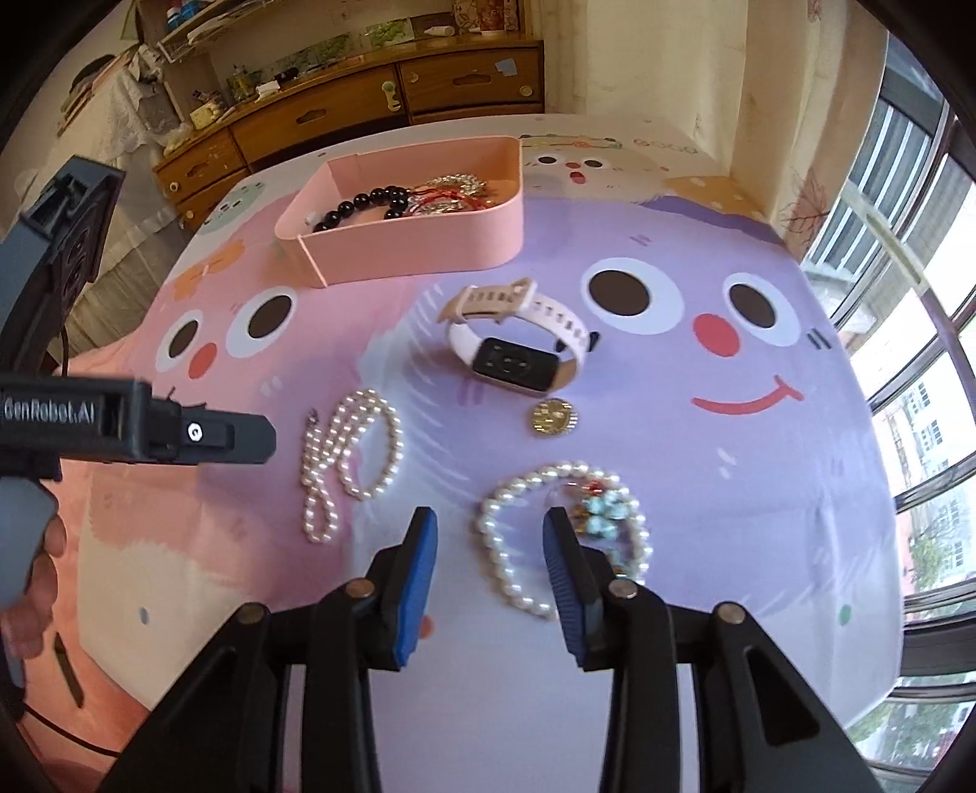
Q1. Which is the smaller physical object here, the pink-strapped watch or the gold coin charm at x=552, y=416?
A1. the gold coin charm

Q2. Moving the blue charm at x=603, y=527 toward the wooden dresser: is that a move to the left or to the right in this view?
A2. left

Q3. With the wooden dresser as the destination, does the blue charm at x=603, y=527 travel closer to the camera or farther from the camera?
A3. farther

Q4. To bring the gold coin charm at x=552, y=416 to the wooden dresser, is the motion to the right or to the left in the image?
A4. left

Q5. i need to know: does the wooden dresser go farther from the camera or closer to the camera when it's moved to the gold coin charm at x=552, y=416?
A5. closer

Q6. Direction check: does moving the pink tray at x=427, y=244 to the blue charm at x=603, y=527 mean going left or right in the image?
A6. right

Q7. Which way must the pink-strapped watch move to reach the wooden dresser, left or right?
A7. left

